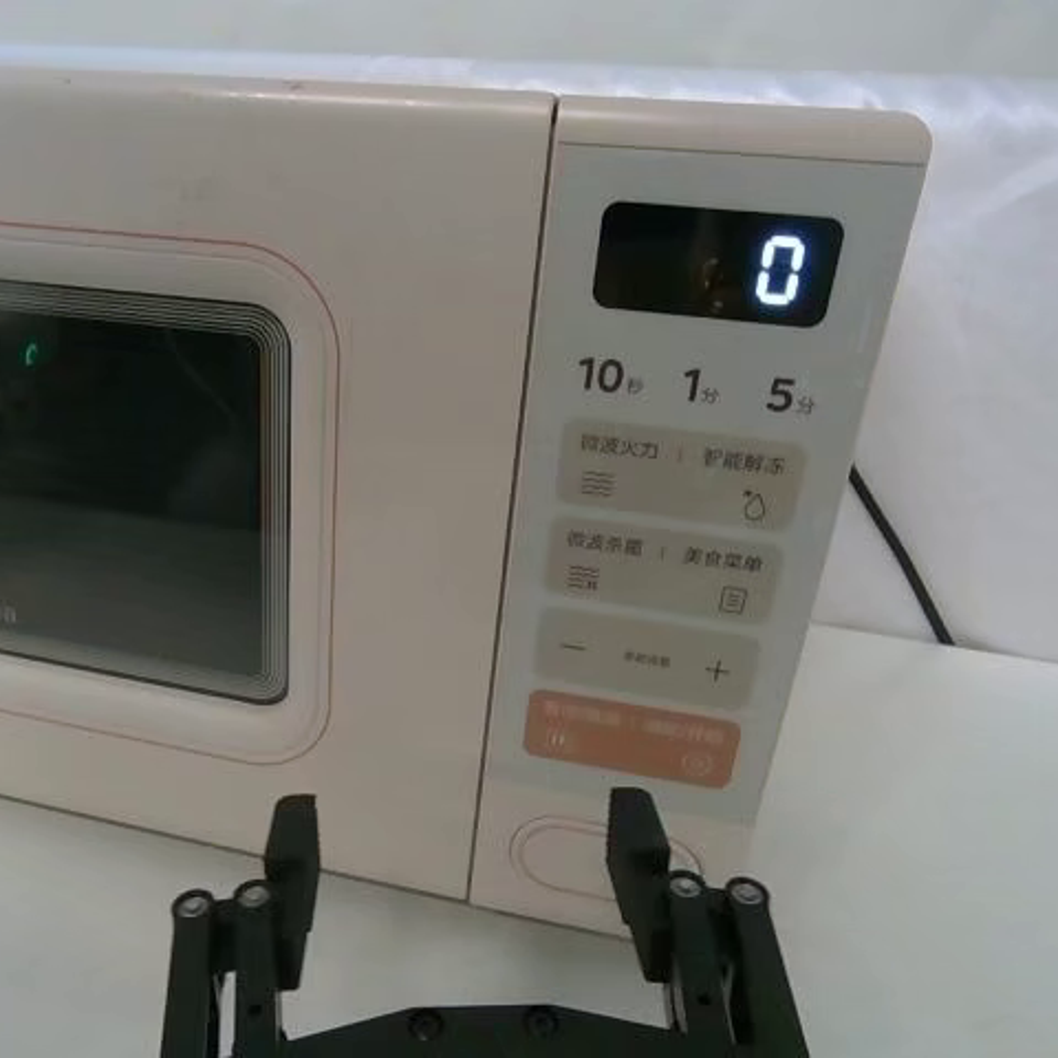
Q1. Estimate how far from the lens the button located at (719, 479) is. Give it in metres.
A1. 0.215 m

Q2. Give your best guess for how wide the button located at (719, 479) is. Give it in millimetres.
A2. 21 mm

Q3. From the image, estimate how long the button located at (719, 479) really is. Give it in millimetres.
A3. 59 mm

